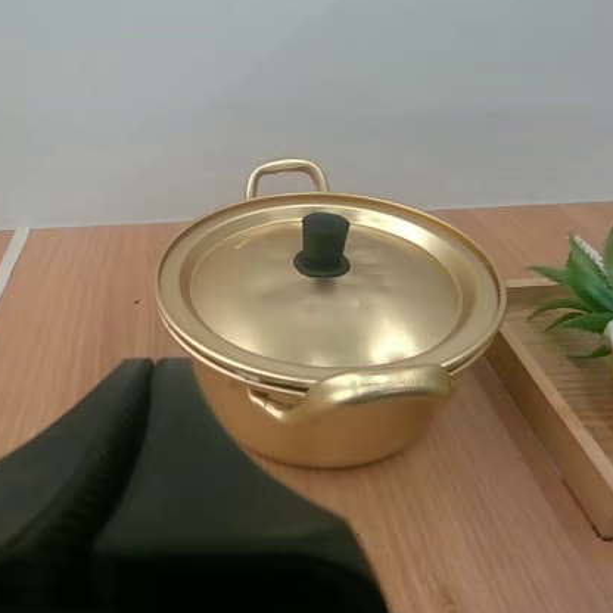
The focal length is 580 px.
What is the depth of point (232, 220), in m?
0.337
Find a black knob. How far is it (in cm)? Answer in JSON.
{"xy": [321, 242], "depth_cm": 27.4}
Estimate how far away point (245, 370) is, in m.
0.233
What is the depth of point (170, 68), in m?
0.432
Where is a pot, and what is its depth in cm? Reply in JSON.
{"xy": [332, 336], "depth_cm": 24.9}
